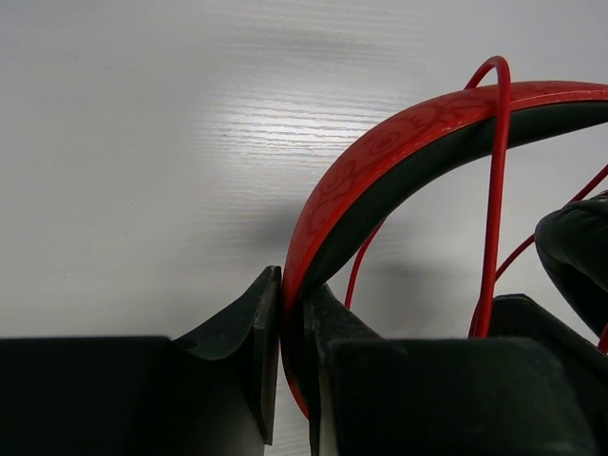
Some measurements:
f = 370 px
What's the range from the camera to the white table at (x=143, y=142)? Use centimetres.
Roughly 20.7 cm
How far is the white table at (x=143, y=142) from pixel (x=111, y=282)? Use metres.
Roughly 0.080 m
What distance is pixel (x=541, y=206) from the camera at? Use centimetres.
Roughly 28.4 cm
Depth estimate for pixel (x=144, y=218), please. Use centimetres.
Roughly 20.9 cm
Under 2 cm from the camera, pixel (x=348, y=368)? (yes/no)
No
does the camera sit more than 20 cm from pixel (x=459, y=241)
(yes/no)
Yes
